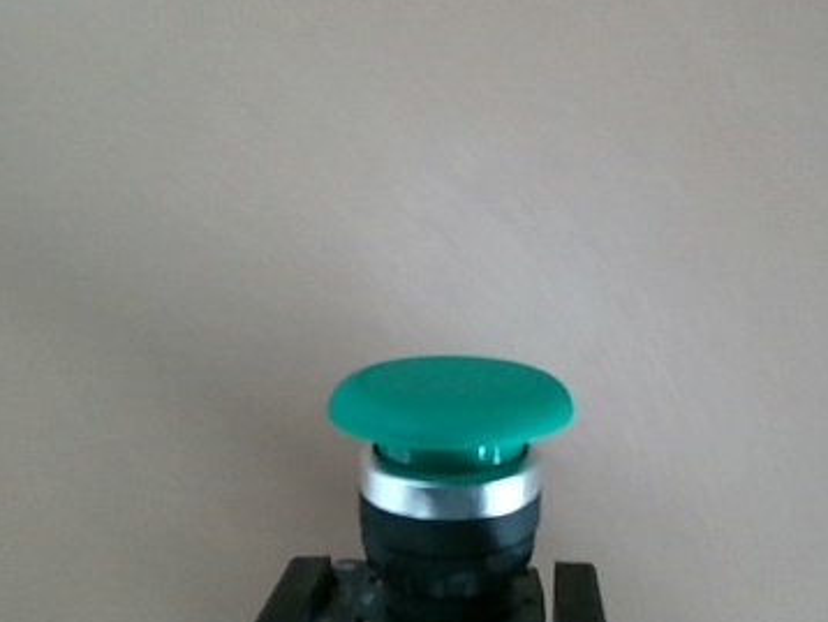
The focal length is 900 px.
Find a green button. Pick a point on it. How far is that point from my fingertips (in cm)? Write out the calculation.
Where the fingertips would meet: at (446, 616), depth: about 16.4 cm
Green button: at (435, 412), depth: about 13.6 cm
Ahead = object depth - fingertip depth = 13.6 - 16.4 = -2.8 cm
Right of the fingertips: about 0.0 cm
Down from the fingertips: about -4.1 cm
Distance = sqrt(ahead^2 + right^2 + down^2) = sqrt((-2.8)^2 + 0.0^2 + (-4.1)^2) = 5.0 cm
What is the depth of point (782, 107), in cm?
33.9
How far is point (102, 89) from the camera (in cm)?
32.8
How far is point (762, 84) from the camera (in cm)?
33.9
